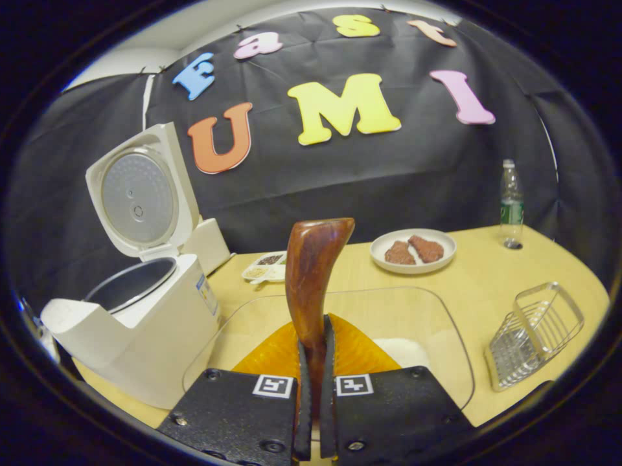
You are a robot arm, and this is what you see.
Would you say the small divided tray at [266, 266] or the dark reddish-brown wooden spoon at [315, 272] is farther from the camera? The small divided tray
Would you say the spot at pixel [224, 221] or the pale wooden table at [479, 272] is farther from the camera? The spot at pixel [224, 221]
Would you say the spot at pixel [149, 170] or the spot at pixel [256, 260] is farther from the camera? The spot at pixel [256, 260]
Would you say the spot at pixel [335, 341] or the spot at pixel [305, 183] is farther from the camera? The spot at pixel [305, 183]
